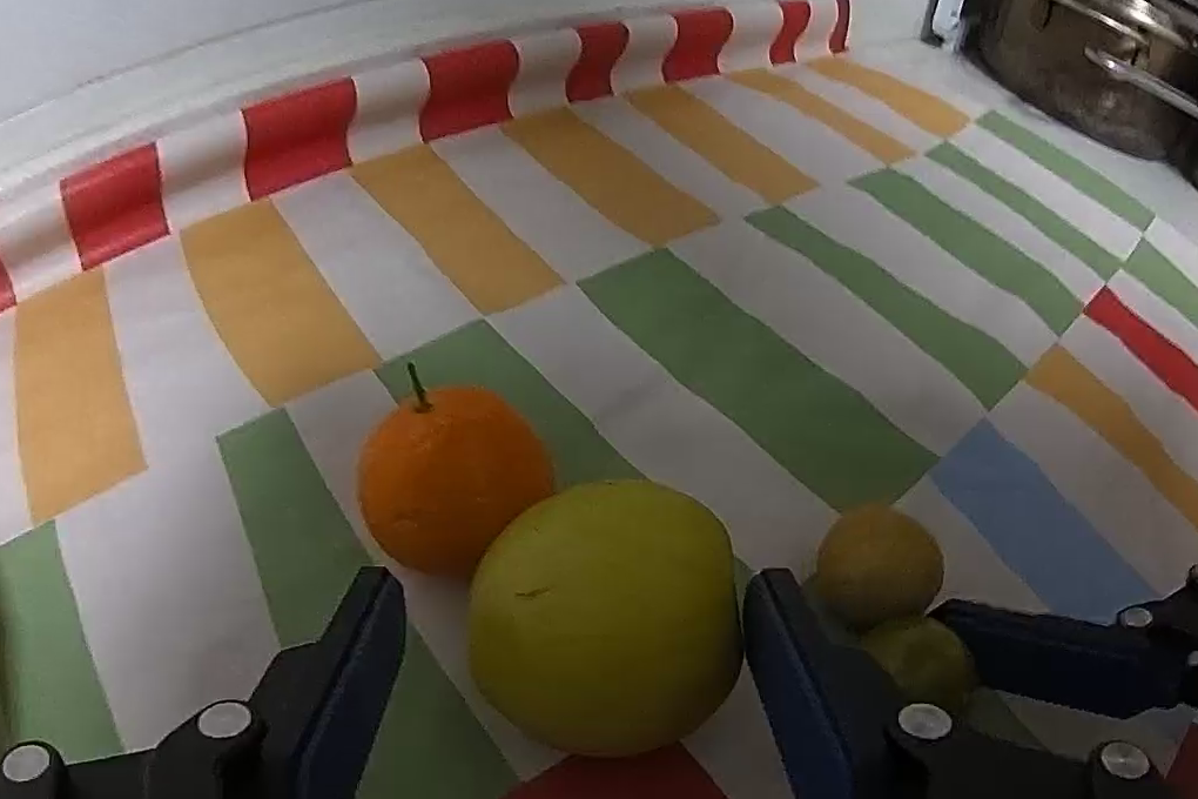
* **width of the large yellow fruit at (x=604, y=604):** 43mm
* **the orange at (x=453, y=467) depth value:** 135mm
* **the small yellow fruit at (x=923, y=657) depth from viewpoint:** 120mm
